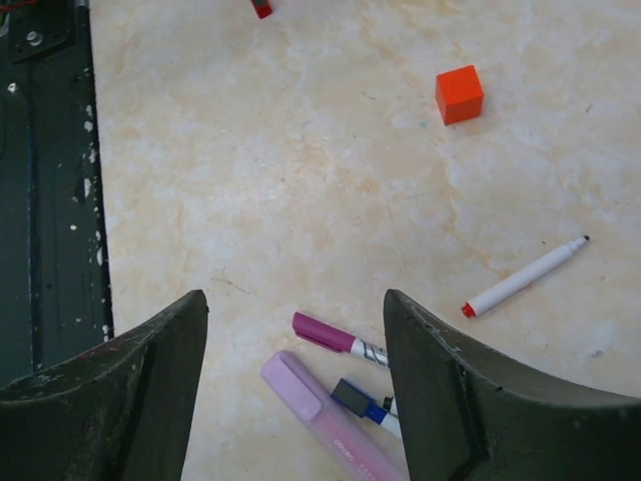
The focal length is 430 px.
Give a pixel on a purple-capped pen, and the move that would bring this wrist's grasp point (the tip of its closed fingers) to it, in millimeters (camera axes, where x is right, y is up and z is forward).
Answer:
[338, 339], offset (19, -40, 121)

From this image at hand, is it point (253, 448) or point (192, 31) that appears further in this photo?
point (192, 31)

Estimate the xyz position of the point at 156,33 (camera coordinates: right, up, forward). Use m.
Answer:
(-0.151, 0.190, 0.393)

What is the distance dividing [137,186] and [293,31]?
18.2cm

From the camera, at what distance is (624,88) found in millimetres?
287

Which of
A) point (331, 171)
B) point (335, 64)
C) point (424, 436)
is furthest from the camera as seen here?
point (335, 64)

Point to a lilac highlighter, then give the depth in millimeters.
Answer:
(323,411), 254 millimeters

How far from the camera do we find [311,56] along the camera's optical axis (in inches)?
13.68

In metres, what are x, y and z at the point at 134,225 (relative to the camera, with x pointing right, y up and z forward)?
(-0.147, 0.011, 0.337)

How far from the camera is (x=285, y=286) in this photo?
297 mm

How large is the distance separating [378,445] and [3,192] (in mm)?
370

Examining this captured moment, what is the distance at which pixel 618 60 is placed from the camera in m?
0.293

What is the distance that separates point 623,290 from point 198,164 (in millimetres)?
299

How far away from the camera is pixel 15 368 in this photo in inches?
12.44

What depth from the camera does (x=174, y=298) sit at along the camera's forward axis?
1.023ft

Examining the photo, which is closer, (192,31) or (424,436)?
(424,436)

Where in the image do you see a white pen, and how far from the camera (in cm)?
[523,278], 25.9 cm

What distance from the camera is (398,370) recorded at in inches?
5.05

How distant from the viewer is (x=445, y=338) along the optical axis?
0.103m

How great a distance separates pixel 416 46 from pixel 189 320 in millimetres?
288

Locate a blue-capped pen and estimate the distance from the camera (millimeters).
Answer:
(361,401), 253 millimeters
